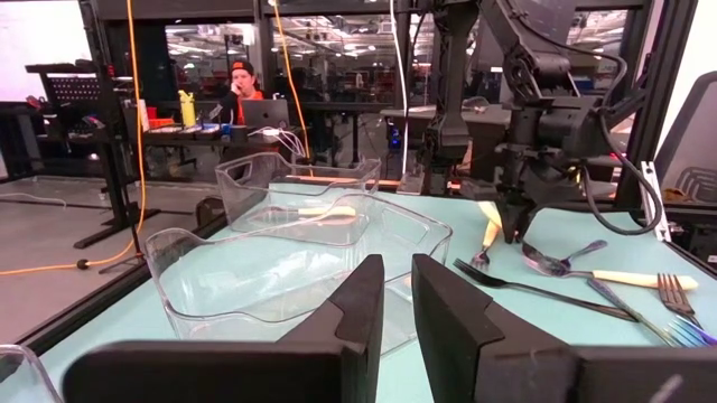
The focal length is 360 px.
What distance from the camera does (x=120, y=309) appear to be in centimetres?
40.5

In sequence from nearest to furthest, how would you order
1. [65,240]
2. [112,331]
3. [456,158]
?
[112,331], [456,158], [65,240]

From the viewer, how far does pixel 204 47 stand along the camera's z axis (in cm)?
346.5

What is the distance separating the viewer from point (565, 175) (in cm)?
47.7

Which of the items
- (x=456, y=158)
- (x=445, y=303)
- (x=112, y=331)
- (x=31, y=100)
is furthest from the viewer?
(x=31, y=100)

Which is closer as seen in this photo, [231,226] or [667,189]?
[231,226]

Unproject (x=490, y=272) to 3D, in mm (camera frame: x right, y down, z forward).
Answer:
(173, 90, 488)

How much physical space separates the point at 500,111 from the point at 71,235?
10.333 ft

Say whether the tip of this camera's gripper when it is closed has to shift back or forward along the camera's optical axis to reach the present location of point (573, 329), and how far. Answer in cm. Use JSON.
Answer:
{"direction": "forward", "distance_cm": 26.5}

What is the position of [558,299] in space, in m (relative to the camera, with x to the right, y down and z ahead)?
(0.233, 0.111, 0.426)

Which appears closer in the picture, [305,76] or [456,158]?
[456,158]

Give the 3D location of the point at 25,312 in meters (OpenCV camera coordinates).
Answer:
(-1.704, 0.544, 1.820)

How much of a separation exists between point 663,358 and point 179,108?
3.070 meters

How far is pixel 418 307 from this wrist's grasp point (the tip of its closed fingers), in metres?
0.017

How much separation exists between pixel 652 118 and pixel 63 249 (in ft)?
10.752

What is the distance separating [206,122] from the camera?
2544 millimetres

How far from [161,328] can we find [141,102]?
2.264 metres

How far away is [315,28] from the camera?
337.7 centimetres

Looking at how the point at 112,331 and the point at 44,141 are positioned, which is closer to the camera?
the point at 112,331

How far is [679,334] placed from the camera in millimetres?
367

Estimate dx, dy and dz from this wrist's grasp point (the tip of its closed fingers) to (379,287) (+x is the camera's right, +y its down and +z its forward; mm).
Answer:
(-6, -1, -28)

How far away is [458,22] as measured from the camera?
636mm

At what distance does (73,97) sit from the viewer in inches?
84.00

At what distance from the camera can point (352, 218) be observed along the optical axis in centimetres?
64.3

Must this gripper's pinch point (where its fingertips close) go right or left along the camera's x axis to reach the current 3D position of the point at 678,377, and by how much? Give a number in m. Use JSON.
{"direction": "right", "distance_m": 0.021}

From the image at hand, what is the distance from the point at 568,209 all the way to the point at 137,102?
228.0 cm

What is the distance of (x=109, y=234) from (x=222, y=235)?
9.007 ft
